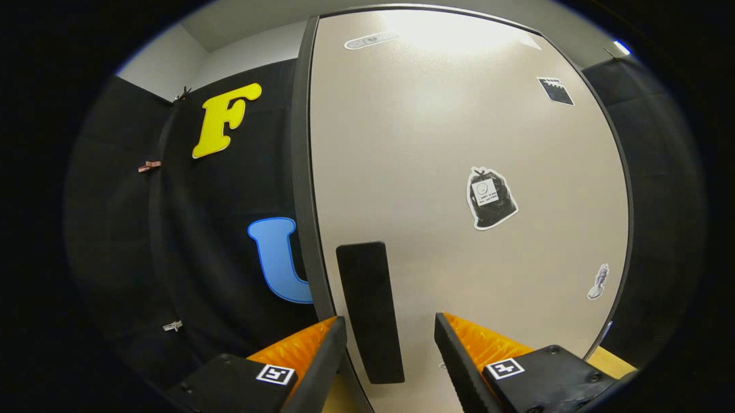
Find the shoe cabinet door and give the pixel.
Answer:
(463,194)

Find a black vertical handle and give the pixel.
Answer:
[369,311]

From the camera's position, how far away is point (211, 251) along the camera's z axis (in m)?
0.572

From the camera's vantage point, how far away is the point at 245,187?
60.1 cm

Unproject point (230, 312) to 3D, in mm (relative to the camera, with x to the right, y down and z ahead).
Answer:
(-468, 386, 551)

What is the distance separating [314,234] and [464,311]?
0.128 meters

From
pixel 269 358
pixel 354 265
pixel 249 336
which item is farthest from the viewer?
pixel 249 336

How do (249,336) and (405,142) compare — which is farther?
(249,336)

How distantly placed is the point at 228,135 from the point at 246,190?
258 millimetres

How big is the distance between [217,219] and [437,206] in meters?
0.687

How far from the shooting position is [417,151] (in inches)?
5.69

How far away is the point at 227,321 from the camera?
0.547 m

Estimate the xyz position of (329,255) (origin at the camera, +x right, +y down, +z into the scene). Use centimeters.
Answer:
(-2.5, 3.5, 13.8)

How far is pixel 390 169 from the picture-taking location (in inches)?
5.65

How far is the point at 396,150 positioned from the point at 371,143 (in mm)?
18

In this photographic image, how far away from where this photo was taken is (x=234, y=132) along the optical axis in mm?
627

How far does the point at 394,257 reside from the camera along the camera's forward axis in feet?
0.455

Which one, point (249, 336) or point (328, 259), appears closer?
point (328, 259)

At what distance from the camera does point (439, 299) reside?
0.137m
